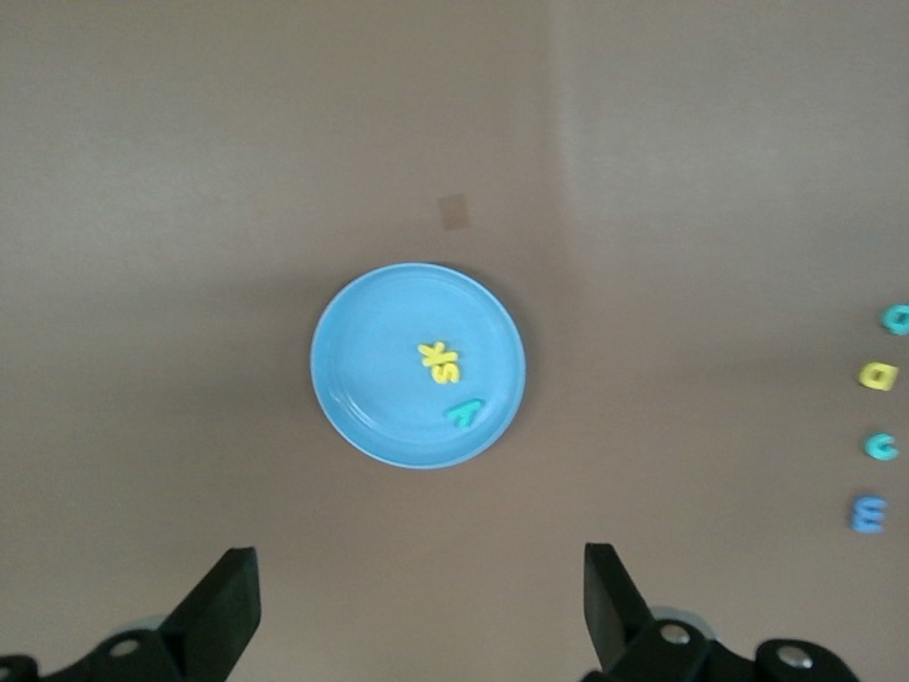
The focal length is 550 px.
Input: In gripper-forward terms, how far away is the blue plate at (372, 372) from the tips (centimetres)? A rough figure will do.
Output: 37
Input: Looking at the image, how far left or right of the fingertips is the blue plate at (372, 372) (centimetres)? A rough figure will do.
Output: left: 7
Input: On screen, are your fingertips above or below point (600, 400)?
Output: below
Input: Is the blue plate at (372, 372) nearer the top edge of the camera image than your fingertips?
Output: yes
